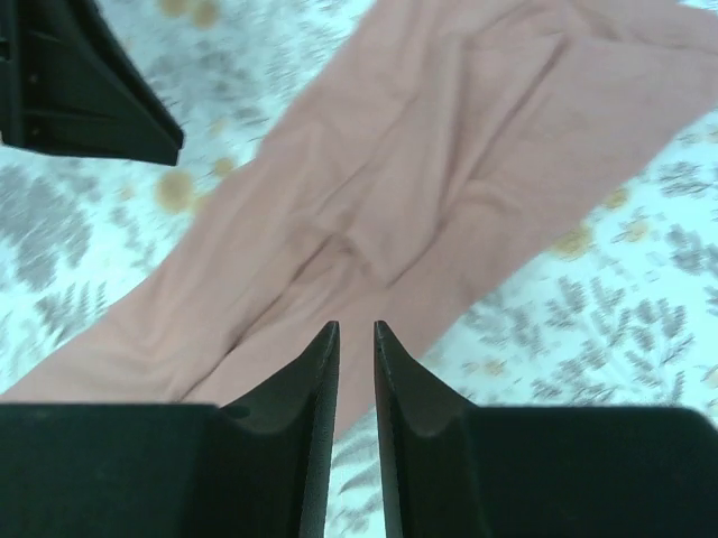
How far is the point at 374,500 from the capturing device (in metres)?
0.319

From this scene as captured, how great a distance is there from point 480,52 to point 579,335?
207 mm

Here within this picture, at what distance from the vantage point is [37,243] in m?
0.433

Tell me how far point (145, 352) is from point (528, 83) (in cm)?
37.1

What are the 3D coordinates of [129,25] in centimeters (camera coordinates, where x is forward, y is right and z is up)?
(41.3, -21.8, 23.6)

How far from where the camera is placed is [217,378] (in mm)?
362

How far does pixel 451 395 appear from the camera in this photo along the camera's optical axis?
0.279ft

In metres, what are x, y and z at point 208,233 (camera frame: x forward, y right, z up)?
(0.373, -0.128, 0.034)

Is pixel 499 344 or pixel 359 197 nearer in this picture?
pixel 499 344

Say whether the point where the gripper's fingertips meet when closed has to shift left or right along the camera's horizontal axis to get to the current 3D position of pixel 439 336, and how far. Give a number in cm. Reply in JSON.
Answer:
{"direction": "right", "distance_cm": 5.8}

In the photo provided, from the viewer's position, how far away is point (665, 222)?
27.5 cm

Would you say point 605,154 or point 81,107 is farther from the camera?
point 605,154

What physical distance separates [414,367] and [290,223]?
267 mm

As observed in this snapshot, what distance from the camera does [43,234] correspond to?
431mm

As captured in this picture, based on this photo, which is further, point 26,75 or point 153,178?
point 153,178

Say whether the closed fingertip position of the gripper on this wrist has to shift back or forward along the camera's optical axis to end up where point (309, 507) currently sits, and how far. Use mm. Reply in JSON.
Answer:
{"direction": "back", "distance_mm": 83}

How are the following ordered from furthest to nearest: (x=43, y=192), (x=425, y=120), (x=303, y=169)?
(x=43, y=192), (x=303, y=169), (x=425, y=120)

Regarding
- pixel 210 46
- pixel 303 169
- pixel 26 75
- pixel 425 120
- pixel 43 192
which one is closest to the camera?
pixel 26 75

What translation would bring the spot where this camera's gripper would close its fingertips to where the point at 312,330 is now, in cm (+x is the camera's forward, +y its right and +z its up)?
(19.0, -3.5, -2.4)

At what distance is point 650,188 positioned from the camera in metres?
0.278

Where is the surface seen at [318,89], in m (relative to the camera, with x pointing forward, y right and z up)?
(0.351, -0.033, 0.148)

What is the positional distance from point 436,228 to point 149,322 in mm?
261

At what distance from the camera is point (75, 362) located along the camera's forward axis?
0.409m

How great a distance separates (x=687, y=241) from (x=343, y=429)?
262 mm

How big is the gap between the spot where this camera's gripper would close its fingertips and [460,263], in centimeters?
17.9

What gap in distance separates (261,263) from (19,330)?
27.8 cm

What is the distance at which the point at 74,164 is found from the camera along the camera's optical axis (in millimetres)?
423
